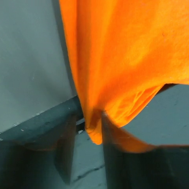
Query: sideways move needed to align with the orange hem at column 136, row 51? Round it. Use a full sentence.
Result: Laterally, the orange hem at column 136, row 51 lies away from the gripper tips by 0.04m right.
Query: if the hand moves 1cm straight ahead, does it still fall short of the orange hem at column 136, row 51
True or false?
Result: True.
